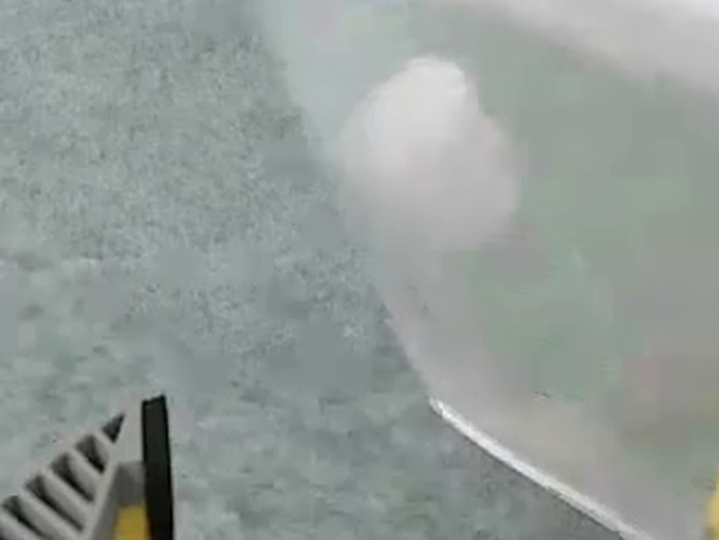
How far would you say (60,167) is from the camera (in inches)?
10.04

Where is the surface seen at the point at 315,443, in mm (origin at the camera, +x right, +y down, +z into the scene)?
(-12, 45, 263)

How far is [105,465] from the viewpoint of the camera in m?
0.11

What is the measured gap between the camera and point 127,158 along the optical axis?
25.7 centimetres

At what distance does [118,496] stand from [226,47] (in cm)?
17.3

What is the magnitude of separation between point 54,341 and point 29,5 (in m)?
0.09

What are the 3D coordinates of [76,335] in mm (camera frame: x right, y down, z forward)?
(-73, 17, 255)

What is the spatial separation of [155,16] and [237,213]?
0.183 feet

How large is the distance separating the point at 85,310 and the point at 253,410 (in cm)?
5.1

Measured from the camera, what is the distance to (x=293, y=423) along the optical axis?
26.2 centimetres

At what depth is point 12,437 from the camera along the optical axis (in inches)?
9.95

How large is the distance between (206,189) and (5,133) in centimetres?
5.4

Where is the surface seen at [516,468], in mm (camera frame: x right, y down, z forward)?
(40, 51, 267)

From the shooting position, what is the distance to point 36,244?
254 millimetres

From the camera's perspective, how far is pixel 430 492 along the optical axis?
267mm

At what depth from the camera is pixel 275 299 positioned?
10.31 inches

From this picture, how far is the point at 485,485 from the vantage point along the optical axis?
0.882ft

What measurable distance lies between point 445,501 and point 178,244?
0.318 ft
